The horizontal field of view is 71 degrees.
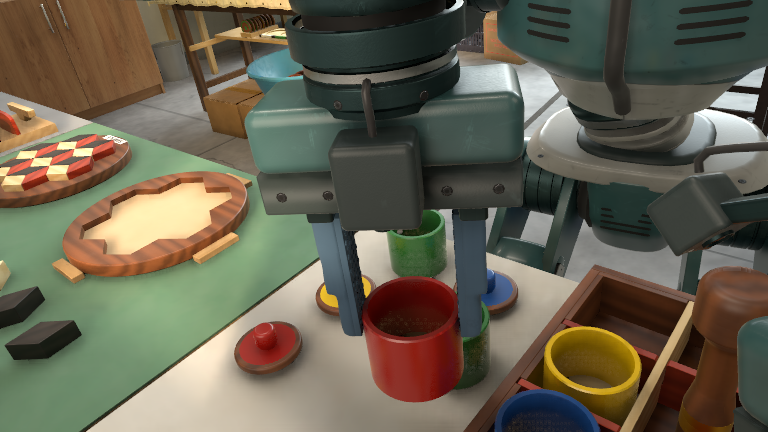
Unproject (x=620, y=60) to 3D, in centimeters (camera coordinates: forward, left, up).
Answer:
(44.2, -19.3, 12.7)

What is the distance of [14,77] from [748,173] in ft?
12.37

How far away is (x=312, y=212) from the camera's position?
9.28 inches

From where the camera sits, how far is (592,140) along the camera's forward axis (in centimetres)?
73.1

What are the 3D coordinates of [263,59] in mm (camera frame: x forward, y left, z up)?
(2489, 554, 720)

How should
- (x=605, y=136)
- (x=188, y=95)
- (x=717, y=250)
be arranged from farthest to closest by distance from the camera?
(x=188, y=95) → (x=717, y=250) → (x=605, y=136)

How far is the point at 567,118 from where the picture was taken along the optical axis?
798mm

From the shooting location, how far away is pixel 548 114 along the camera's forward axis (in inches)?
110.34

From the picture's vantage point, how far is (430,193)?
0.22m

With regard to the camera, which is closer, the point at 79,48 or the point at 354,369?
the point at 354,369

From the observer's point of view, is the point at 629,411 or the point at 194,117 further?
the point at 194,117

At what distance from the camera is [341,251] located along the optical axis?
261 mm

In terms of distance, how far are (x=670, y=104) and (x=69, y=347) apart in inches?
23.27

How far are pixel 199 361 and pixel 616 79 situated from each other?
0.41 meters

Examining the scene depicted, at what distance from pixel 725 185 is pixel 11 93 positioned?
3907 millimetres

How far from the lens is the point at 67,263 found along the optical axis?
0.56 metres

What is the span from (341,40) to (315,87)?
0.088 ft

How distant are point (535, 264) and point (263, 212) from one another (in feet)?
1.29

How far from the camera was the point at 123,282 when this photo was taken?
535mm

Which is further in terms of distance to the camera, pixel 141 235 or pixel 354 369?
pixel 141 235

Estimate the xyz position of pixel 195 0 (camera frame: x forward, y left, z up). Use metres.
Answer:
(2.834, 0.988, 1.129)

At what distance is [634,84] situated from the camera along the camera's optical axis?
0.48 meters

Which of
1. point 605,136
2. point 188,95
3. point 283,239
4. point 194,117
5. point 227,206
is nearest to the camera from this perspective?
point 283,239
